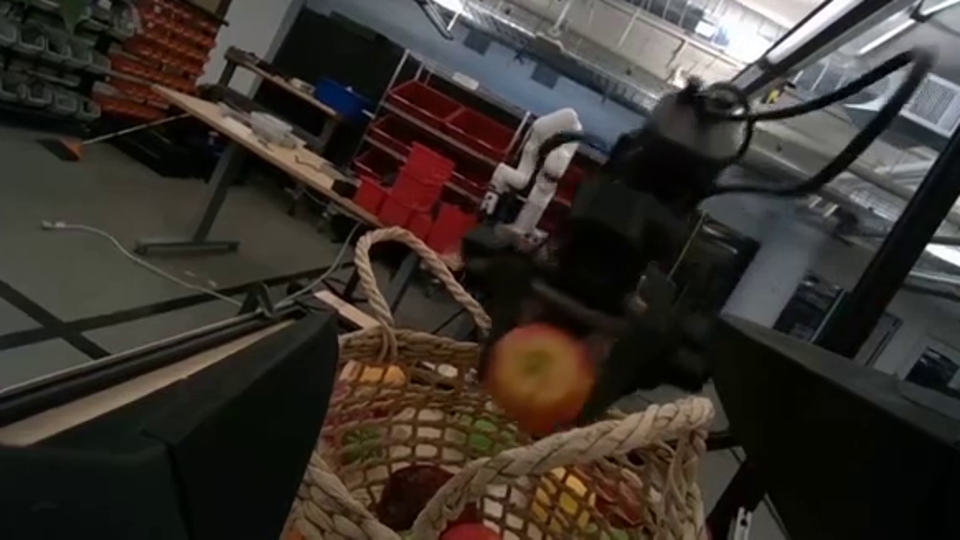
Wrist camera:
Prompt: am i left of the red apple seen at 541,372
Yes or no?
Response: Yes

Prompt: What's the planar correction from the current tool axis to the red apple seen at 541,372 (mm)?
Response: Right 21 millimeters and down 107 millimeters

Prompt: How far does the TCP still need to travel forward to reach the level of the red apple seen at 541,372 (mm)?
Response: 154 millimeters

